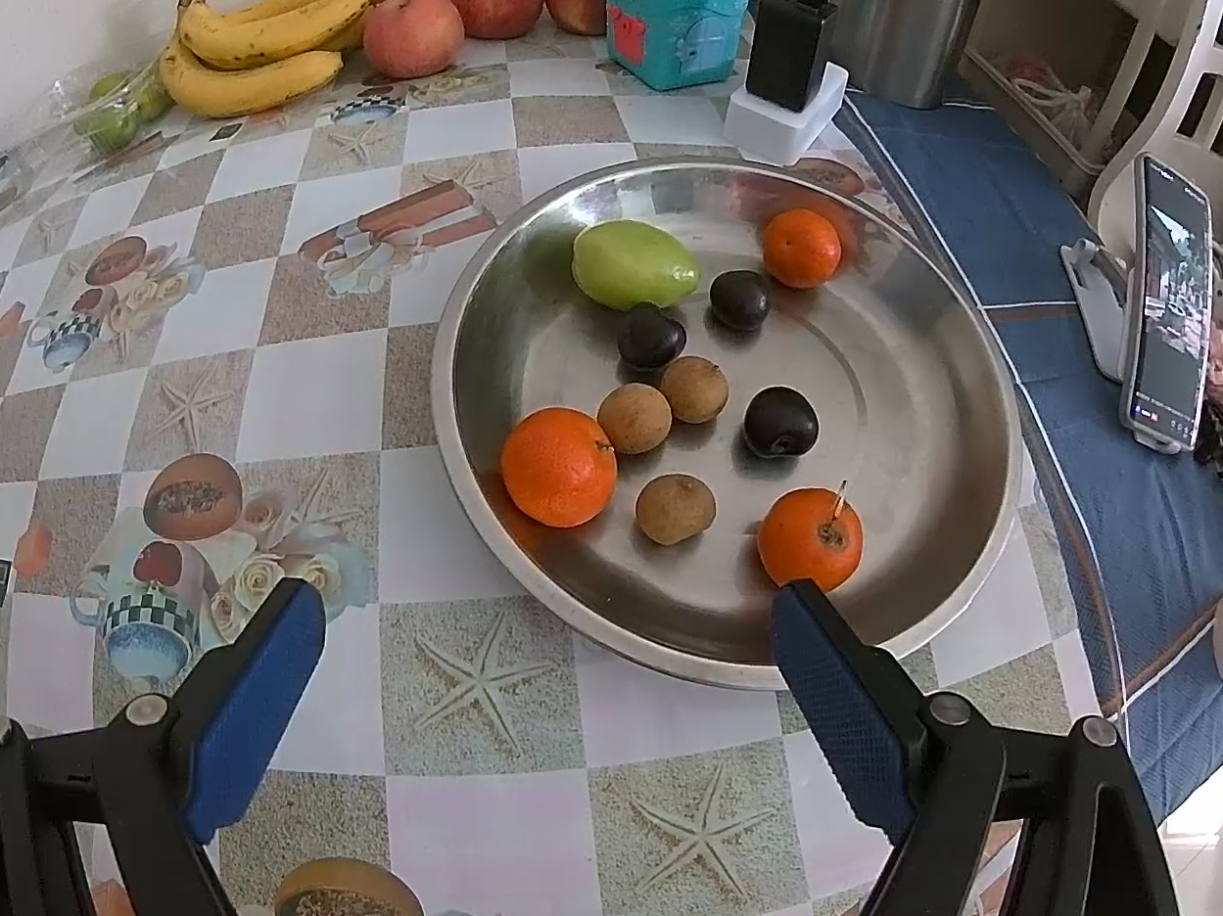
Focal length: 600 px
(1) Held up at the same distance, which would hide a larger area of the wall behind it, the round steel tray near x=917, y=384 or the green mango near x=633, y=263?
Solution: The round steel tray
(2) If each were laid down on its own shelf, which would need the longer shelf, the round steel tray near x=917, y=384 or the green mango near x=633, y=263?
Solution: The round steel tray
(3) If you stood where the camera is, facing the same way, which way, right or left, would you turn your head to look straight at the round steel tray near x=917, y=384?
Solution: Right
